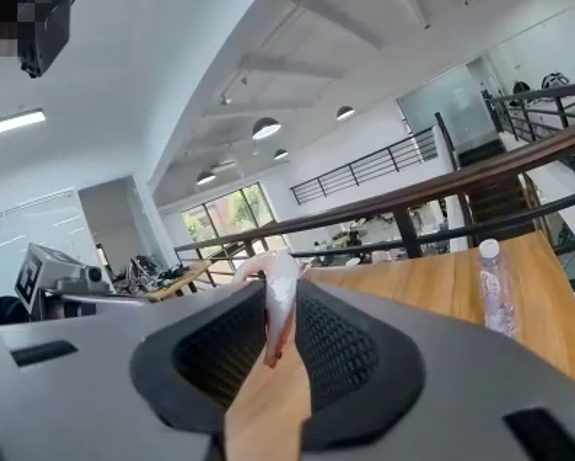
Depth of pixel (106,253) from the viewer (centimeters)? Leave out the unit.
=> 417.2
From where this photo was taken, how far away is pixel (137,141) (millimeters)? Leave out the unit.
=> 2507
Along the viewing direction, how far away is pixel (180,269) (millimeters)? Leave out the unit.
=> 2157
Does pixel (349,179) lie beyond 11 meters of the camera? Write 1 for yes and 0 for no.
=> 0
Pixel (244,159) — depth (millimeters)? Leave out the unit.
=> 5712
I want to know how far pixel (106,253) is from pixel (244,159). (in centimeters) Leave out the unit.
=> 413.2
